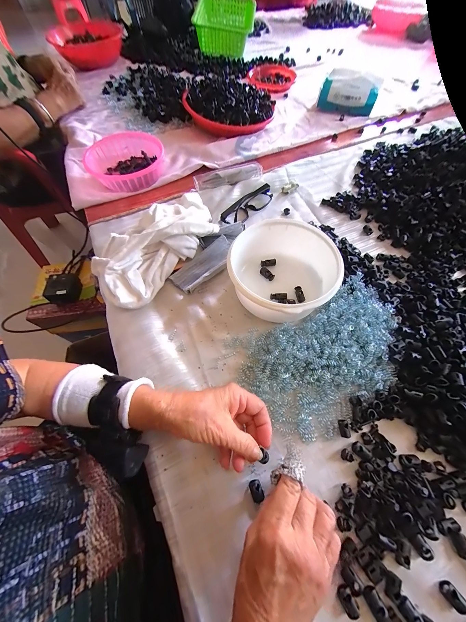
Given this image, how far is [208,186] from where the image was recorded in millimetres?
500

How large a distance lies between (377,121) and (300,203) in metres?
0.437

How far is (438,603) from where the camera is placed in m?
0.215

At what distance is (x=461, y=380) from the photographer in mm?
267

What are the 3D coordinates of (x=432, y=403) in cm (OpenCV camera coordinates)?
(24.2, 11.2, 26.8)

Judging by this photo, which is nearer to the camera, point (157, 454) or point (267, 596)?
point (267, 596)

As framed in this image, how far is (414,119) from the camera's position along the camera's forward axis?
0.647 m

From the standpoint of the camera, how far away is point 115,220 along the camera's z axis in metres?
0.482

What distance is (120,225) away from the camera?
0.483 metres

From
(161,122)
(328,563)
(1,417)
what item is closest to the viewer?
(328,563)

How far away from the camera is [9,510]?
177 mm

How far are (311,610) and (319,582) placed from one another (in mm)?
20

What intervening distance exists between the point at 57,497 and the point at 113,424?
2.95 inches

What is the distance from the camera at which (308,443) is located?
10.99 inches

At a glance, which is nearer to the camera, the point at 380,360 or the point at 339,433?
the point at 339,433

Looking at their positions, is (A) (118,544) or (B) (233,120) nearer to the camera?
(A) (118,544)

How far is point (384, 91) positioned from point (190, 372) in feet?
3.423

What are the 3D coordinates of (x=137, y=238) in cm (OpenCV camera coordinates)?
(-15.6, -11.8, 36.3)

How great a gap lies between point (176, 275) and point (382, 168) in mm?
521

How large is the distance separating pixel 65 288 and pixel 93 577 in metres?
0.667

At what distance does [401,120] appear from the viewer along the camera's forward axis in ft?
2.118

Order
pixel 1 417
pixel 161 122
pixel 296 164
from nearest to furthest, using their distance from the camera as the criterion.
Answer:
1. pixel 1 417
2. pixel 296 164
3. pixel 161 122

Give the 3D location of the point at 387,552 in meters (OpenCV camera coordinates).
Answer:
(0.161, 0.251, 0.231)
